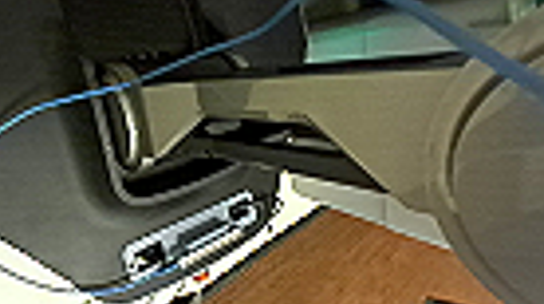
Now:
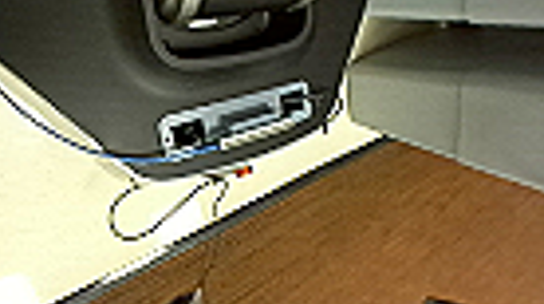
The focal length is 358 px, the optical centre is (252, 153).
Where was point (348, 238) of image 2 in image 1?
[306, 302]
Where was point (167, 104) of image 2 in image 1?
[129, 235]
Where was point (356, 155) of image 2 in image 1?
[300, 226]
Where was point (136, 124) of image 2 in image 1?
[102, 258]
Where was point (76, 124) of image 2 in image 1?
[49, 269]
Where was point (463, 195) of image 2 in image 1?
[404, 243]
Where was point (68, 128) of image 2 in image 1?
[40, 271]
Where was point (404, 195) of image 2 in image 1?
[351, 252]
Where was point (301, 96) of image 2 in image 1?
[246, 203]
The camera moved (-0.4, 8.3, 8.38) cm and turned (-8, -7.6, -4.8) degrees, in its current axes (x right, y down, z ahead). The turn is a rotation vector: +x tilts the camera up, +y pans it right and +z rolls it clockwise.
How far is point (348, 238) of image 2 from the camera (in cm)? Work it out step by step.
Match in image 1: (306, 302)
Lens distortion: small
Without the rotation = (306, 302) rotated by (8, 7.6, 4.8) degrees = (342, 255)
Shift in y = 255 - 238 = 17 px
Pixels from centre = 255 - 153 = 102 px
Depth = (focal length · move down - pixels from centre · move ahead) / shift = (358 · 8.3 - 102 · 8.38) / 17 = (2971.4 - 854.76) / 17 = 2116.64 / 17 = 124.5 cm
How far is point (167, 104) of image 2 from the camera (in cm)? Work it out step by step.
Match in image 1: (129, 235)
Lens distortion: small
Without the rotation = (129, 235) rotated by (8, 7.6, 4.8) degrees = (178, 174)
Shift in y = 174 - 104 = 70 px
Pixels from centre = 174 - 153 = 21 px
Depth = (focal length · move down - pixels from centre · move ahead) / shift = (358 · 8.3 - 21 · 8.38) / 70 = (2971.4 - 175.98) / 70 = 2795.42 / 70 = 39.9 cm
